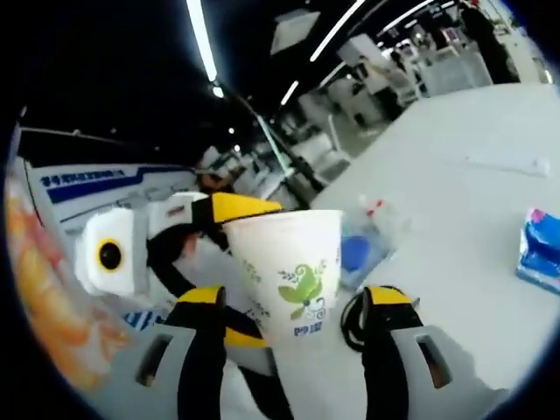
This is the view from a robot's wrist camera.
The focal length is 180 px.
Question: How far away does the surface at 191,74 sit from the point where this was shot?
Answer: About 6.7ft

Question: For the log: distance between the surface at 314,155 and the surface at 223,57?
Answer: About 7.5ft

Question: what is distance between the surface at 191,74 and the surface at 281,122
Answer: About 8.7ft

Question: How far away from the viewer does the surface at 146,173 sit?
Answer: About 9.1ft

